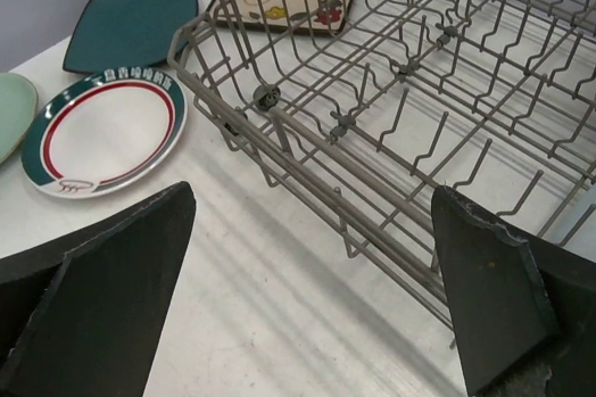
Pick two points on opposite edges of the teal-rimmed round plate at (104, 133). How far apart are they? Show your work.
Real span ≈ 19.7 cm
Opposite edges: (26, 171), (183, 93)
Span in the image = √((183 − 26)² + (171 − 93)²) = 175 px
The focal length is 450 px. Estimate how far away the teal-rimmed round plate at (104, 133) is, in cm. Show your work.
Distance = focal length × real span ÷ span in the image = 450 × 19.7 ÷ 175 = 50.7 cm
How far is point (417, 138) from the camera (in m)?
0.494
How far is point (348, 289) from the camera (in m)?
0.412
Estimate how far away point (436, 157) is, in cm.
47.6
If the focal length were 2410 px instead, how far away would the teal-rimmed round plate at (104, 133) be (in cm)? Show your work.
Distance = focal length × real span ÷ span in the image = 2410 × 19.7 ÷ 175 = 271.3 cm
